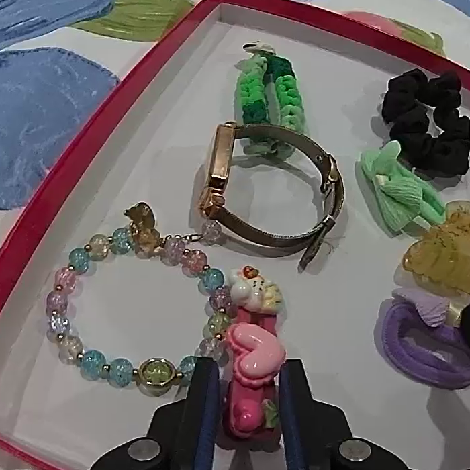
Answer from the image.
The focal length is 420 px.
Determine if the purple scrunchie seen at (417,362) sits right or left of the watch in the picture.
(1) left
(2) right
(2)
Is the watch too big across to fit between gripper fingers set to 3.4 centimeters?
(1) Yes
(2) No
(1)
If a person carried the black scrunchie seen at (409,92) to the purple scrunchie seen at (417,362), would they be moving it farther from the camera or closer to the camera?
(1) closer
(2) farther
(1)
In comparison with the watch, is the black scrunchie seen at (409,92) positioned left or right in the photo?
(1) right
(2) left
(1)
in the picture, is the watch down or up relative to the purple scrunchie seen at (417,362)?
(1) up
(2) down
(1)
